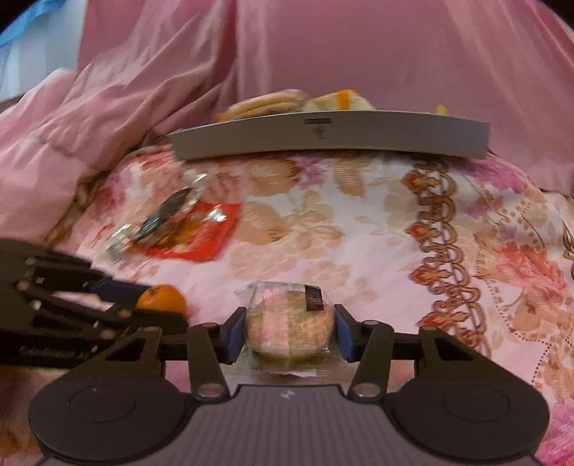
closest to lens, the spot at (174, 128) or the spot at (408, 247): the spot at (408, 247)
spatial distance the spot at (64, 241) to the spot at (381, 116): 44.1 centimetres
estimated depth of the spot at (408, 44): 36.6 centimetres
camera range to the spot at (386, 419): 4.6 centimetres
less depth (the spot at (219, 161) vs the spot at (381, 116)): the spot at (381, 116)
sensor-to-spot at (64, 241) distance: 29.6 centimetres
